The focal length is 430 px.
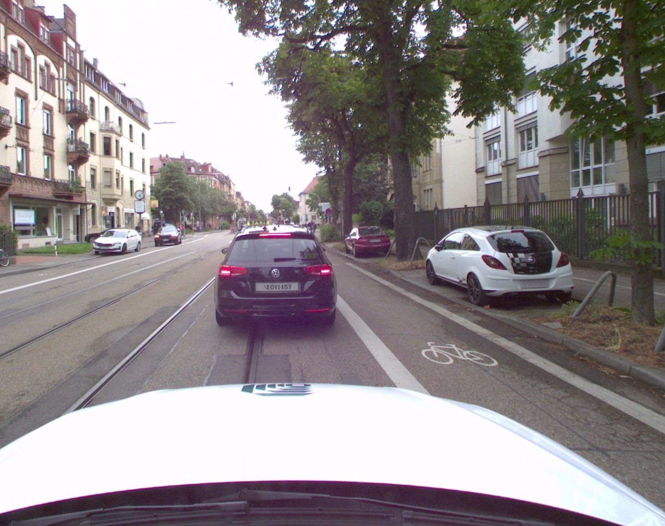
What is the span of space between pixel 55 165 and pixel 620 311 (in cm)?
3634

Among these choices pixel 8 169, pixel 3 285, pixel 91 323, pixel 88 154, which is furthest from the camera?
pixel 88 154

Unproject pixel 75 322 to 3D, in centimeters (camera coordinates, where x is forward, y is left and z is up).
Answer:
(640, 413, -96)

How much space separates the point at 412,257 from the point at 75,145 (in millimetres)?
33703

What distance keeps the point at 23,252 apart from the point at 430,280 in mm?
23794

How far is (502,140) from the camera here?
91.9 feet

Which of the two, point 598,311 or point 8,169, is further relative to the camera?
point 8,169

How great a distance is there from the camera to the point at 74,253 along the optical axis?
22.9 m

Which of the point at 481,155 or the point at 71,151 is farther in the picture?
the point at 71,151

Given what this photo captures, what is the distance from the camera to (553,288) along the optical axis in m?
8.33

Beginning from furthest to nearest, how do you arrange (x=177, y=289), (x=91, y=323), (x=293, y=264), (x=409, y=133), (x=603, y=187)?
(x=603, y=187)
(x=409, y=133)
(x=177, y=289)
(x=91, y=323)
(x=293, y=264)

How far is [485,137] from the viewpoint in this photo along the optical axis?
30.2m

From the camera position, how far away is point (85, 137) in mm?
35796

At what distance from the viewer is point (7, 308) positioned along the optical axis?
761 cm

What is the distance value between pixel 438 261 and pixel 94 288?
8.40 m

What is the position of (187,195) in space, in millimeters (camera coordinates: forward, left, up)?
(74188, 26815, 12135)

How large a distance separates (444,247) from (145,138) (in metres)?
54.6

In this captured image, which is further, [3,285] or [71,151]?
[71,151]

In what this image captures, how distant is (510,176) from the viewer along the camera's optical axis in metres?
27.5

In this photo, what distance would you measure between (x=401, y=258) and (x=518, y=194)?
15304 millimetres

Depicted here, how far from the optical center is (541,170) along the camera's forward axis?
969 inches

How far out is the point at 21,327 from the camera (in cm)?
606

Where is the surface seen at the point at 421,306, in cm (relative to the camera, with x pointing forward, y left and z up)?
(840, -159, -77)
